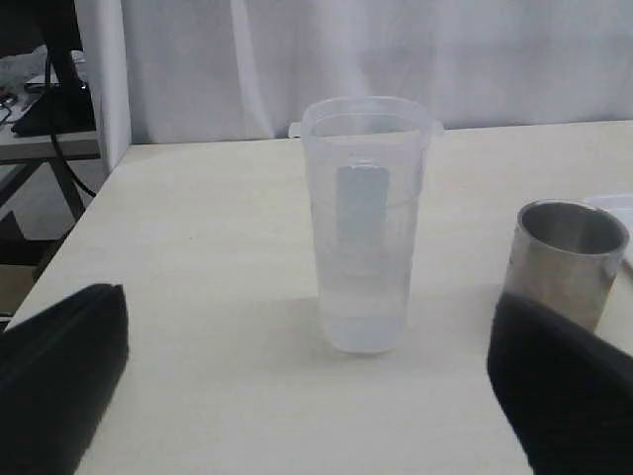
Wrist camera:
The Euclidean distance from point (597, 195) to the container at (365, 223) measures 36.1 cm.
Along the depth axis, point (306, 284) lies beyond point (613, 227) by 8.1 cm.
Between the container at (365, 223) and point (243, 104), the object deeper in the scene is point (243, 104).
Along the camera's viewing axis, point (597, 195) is 52.4 cm out.
